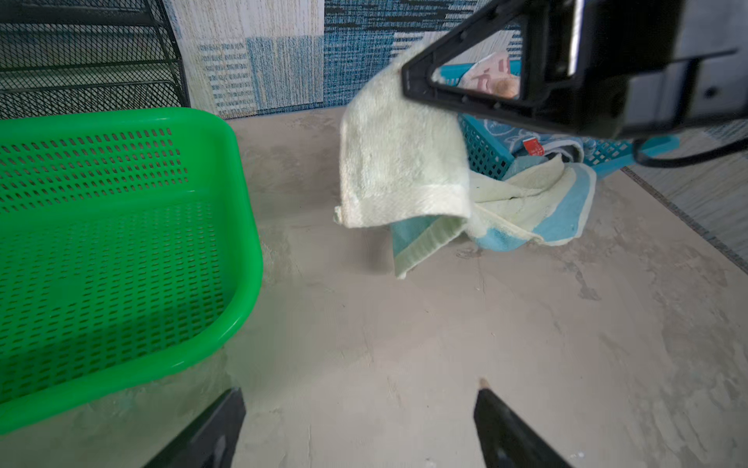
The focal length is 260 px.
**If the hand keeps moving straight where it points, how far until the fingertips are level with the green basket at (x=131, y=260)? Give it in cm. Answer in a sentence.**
Depth-wise, along the approach, the green basket at (x=131, y=260) lies in front of the fingers by 18.2 cm.

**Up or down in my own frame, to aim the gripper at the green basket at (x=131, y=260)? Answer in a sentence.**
In the gripper frame, pointing straight at the green basket at (x=131, y=260) requires the gripper to move down.

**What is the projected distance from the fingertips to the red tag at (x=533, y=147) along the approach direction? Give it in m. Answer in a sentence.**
Along the gripper's pointing direction, the red tag at (x=533, y=147) lies ahead of the fingertips by 0.285 m.

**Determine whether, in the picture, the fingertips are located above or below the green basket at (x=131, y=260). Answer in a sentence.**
The fingertips appear below the green basket at (x=131, y=260) in the picture.

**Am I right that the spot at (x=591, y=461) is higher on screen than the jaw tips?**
No.

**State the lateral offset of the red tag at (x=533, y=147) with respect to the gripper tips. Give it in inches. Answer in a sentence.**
The side-to-side move that centers the gripper on the red tag at (x=533, y=147) is 9.2 in right.

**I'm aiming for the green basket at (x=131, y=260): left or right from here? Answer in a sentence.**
Relative to the end effector, the green basket at (x=131, y=260) falls on the left.

